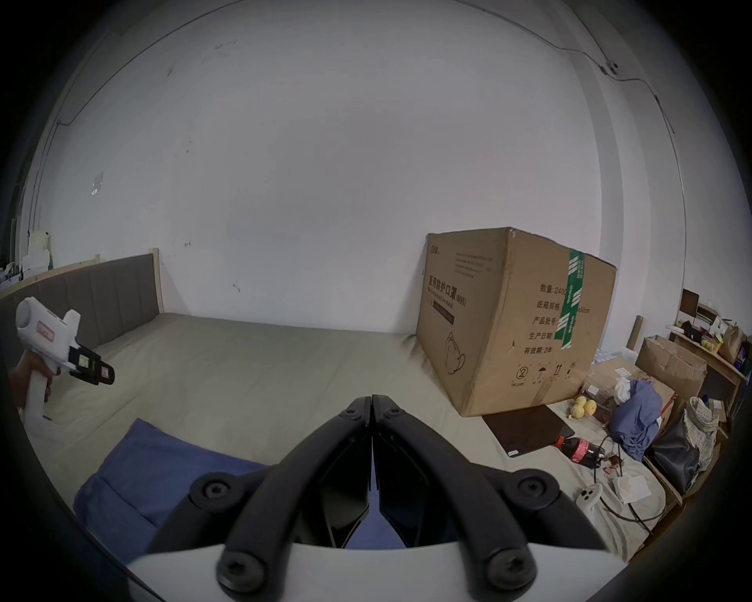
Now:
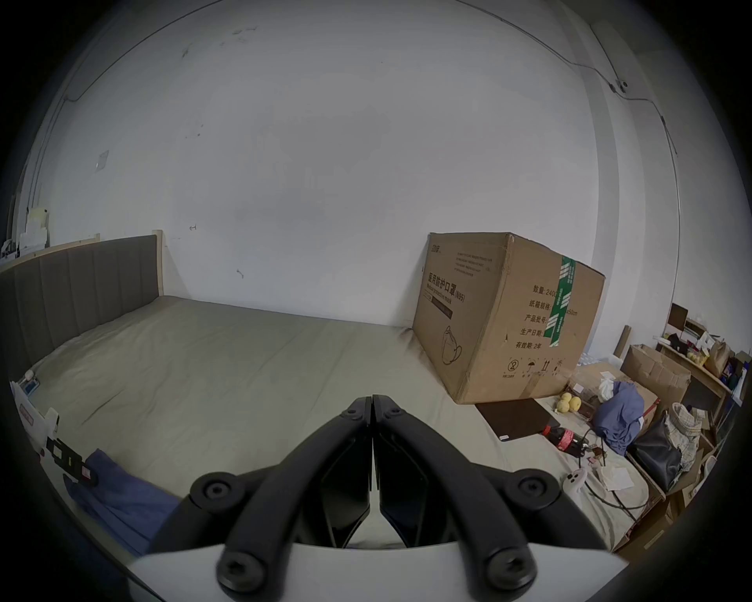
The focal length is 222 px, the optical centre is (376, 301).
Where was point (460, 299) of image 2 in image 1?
[461, 303]
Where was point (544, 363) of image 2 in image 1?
[556, 368]
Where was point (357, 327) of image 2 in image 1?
[358, 336]
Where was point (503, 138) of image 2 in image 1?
[498, 129]
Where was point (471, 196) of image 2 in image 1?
[469, 192]
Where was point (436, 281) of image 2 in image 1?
[436, 285]
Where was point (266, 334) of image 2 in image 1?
[263, 349]
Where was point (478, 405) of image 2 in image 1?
[486, 416]
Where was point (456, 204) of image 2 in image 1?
[453, 201]
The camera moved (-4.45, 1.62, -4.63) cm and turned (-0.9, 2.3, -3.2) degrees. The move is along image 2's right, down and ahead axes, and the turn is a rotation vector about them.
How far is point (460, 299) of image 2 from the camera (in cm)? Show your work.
Match in image 1: (461, 303)
Lens distortion: small
With the camera's turn undone = (461, 303) rotated by (0.9, -2.3, 3.2) degrees = (451, 304)
Parallax in x = 451 - 460 = -9 px, too small to triangulate
Depth ≈ 69.2 cm
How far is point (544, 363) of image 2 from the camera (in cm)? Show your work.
Match in image 1: (556, 368)
Lens distortion: too large to triangulate
Depth ≈ 58.3 cm
